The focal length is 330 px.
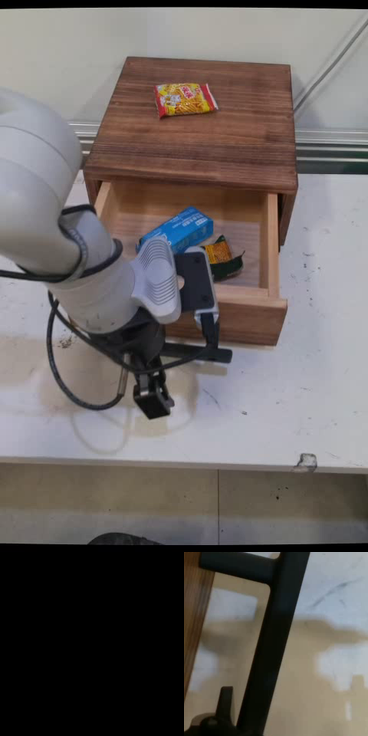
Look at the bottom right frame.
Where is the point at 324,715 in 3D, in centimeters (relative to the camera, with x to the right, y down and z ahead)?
(3.4, 5.1, 24.6)

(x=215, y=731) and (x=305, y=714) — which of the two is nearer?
(x=215, y=731)

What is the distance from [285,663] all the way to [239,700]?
0.04 meters

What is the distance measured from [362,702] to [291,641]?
66 mm

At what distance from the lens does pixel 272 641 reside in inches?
6.76

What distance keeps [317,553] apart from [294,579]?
84mm

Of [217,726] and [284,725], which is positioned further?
[284,725]

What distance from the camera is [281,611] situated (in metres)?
0.17

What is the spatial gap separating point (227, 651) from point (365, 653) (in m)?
0.10

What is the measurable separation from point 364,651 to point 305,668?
1.70 inches

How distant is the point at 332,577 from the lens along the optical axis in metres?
0.24

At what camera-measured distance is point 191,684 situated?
24.6 cm

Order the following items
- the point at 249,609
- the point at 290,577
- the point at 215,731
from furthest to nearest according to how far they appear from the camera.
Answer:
the point at 249,609, the point at 290,577, the point at 215,731

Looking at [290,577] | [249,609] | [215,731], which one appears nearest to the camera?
[215,731]

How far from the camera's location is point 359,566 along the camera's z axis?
0.795 feet

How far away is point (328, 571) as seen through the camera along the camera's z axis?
0.795 feet

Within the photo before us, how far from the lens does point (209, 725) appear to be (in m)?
0.12

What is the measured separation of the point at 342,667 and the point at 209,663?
97 mm

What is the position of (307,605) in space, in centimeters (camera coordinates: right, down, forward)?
(2.3, -2.8, 24.4)

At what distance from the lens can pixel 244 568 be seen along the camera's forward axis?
0.17m

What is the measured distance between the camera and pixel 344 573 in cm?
24.3

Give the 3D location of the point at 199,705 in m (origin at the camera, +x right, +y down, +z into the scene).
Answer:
(-0.057, 0.046, 0.246)

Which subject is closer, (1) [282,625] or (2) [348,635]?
(1) [282,625]
